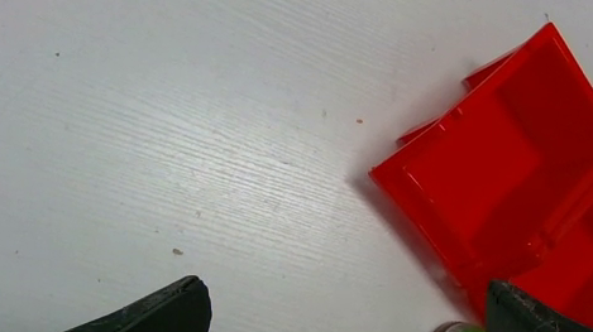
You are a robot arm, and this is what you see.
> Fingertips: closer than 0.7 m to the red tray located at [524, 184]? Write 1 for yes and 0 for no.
1
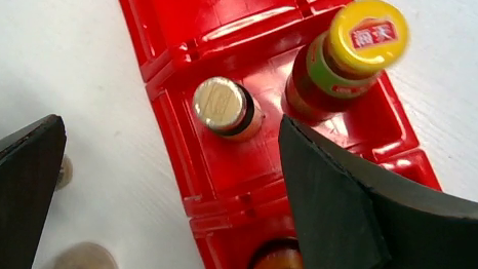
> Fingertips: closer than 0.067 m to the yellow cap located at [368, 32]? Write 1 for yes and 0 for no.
0
